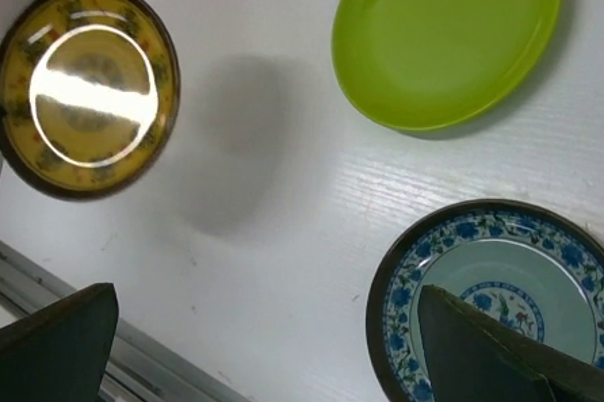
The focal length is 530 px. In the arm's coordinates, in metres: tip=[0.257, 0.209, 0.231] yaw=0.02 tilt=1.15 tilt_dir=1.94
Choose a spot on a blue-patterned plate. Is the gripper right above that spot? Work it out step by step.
Blue-patterned plate: at (512, 259)
Going straight down, the gripper lands at: (497, 306)
Error right in the picture ≈ 0.012 m
Error up in the picture ≈ 0.027 m
Picture right, in the arm's axes = (cos(yaw), sin(yaw)) = (cos(0.02), sin(0.02)) = (1.000, 0.020)
Picture up, in the arm's axes = (-sin(yaw), cos(yaw)) = (-0.020, 1.000)
Move = error right × picture right + error up × picture up = 0.012 × (1.000, 0.020) + 0.027 × (-0.020, 1.000) = (0.011, 0.027) m
New position = tip + move = (0.257, 0.209) + (0.011, 0.027) = (0.268, 0.236) m
Distance to move = √(0.011² + 0.027²) = 0.029 m
Lined up (within 0.02 m)? 0.029 ≥ 0.02, so no
